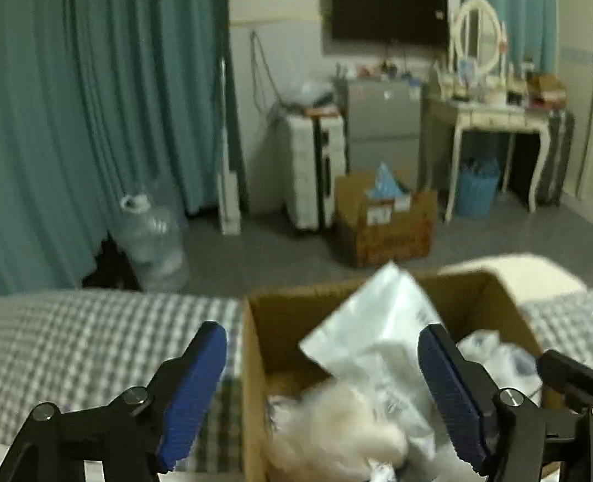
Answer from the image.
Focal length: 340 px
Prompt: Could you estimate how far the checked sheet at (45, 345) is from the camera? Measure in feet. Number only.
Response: 1.1

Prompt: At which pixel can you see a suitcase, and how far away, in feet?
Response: (311, 168), 5.3 ft

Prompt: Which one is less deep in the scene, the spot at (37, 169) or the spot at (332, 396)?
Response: spot at (332, 396)

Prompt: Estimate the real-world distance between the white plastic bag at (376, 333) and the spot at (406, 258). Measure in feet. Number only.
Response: 4.6

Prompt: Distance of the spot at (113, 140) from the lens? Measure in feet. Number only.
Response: 5.8

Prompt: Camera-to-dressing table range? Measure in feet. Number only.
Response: 5.1

